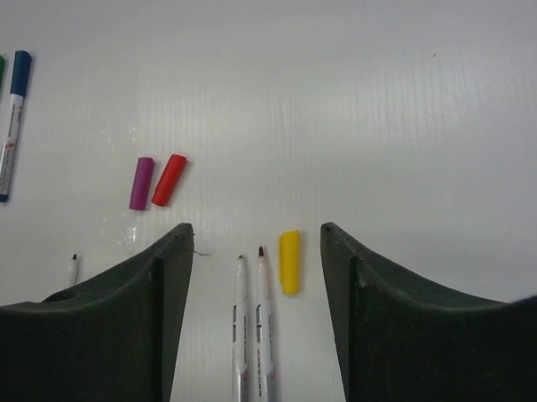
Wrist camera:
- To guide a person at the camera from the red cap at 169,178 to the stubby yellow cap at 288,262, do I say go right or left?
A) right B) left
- A
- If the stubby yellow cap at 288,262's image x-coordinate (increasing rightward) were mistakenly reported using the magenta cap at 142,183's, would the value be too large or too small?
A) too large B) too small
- B
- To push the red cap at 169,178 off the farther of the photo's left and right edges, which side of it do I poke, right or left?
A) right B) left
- B
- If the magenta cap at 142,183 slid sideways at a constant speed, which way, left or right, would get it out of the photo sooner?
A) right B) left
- B
